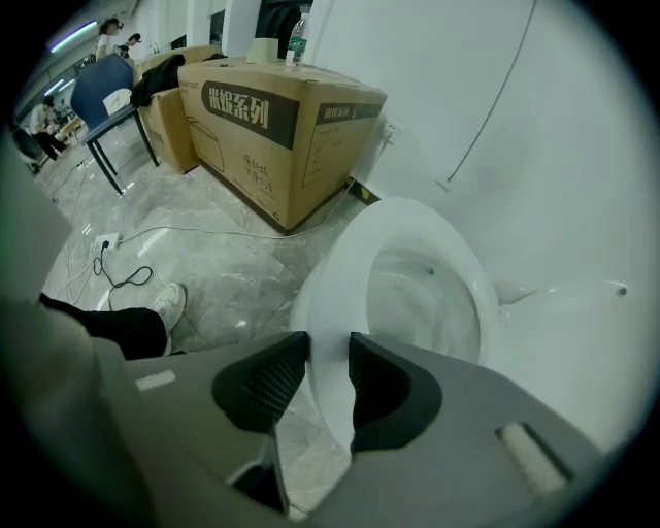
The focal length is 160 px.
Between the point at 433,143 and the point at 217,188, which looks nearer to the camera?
the point at 433,143

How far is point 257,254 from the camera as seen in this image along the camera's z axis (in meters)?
0.595

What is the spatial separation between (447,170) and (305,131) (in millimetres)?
620

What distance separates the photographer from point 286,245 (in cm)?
64.4

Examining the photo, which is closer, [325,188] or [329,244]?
[325,188]

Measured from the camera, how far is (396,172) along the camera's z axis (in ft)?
2.224

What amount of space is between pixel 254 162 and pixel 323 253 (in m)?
0.436

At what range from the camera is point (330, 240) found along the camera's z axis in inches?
28.23

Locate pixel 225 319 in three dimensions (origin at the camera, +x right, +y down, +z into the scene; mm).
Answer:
(-369, 208, 468)

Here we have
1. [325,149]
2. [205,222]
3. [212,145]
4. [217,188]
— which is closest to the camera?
[325,149]

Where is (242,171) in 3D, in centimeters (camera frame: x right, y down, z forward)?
(-32.5, -32.8, 48.8)

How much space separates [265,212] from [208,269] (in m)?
0.323

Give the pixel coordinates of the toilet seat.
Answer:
(336, 284)

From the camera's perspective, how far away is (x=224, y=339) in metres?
0.441

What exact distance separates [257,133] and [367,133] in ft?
1.469

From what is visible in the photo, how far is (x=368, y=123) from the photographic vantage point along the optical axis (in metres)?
0.459

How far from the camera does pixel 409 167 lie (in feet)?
2.035

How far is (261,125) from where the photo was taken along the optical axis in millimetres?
284
